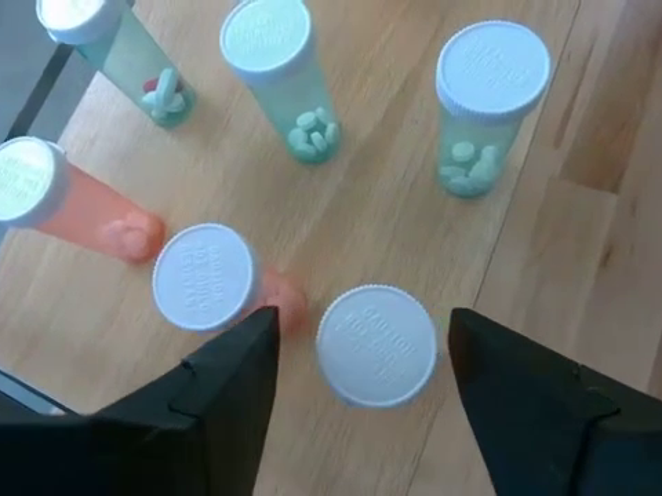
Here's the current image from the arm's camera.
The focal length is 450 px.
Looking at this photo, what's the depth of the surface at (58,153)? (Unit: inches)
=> 5.1in
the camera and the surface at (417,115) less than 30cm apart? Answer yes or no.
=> Yes
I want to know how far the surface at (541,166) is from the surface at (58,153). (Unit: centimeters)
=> 28.5cm
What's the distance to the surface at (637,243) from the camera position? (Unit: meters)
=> 0.280m
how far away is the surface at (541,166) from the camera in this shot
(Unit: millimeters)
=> 305mm
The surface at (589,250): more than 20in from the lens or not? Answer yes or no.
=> No
